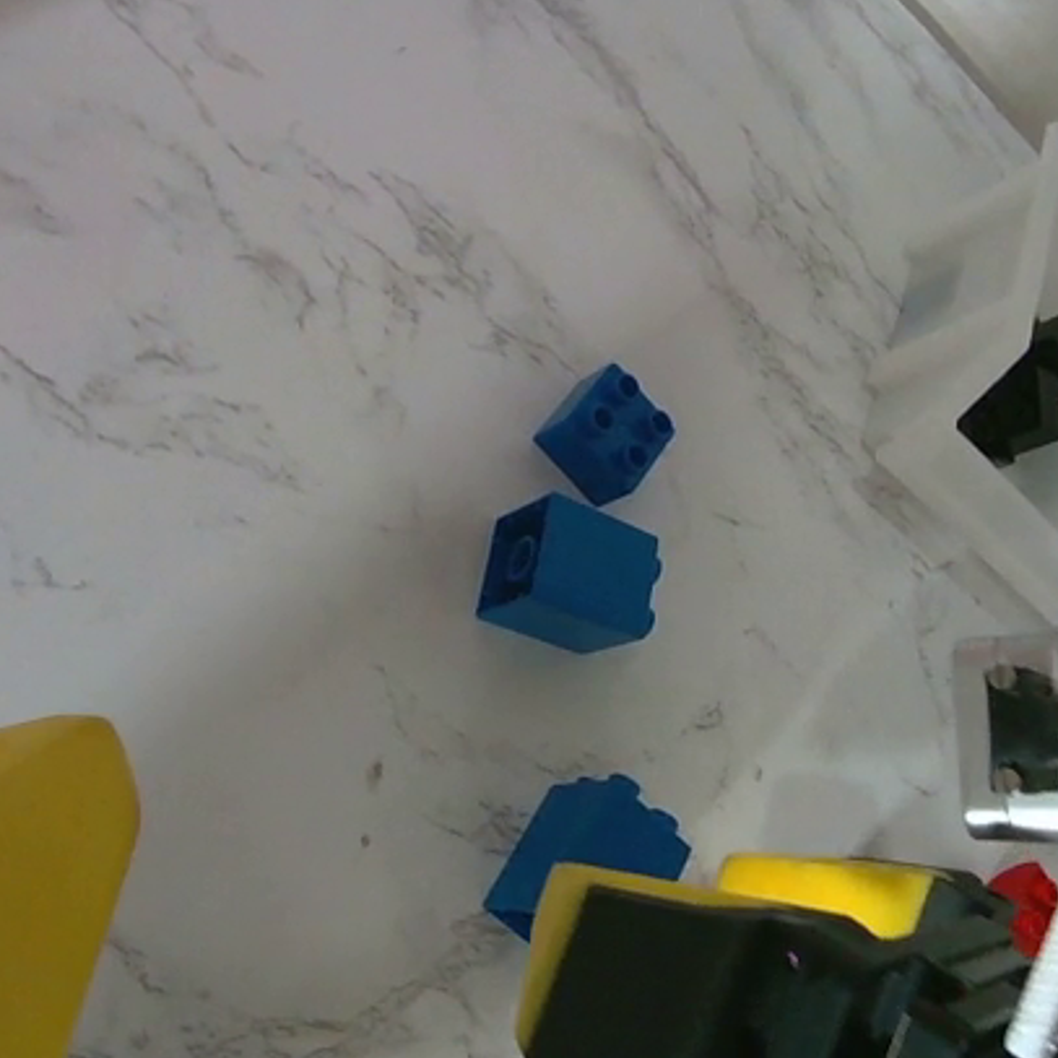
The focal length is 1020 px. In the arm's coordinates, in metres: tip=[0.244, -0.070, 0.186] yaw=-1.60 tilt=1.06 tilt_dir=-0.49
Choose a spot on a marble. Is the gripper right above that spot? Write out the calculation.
Marble: pixel (245, 175)
Where the gripper would land: (144, 817)
Gap right in the picture ≈ -0.004 m
Gap up in the picture ≈ 0.173 m
Picture right, in the arm's axes = (cos(yaw), sin(yaw)) = (cos(-1.60), sin(-1.60)) = (-0.029, -1.000)
Picture up, in the arm's axes = (-sin(yaw), cos(yaw)) = (1.000, -0.029)
Move = gap right × picture right + gap up × picture up = -0.004 × (-0.029, -1.000) + 0.173 × (1.000, -0.029) = (0.173, -0.001) m
New position = tip + move = (0.244, -0.070) + (0.173, -0.001) = (0.417, -0.071) m
Length of the move = √(0.173² + (-0.001)²) = 0.173 m
Lined up (within 0.02 m)? 0.173 ≥ 0.02, so no
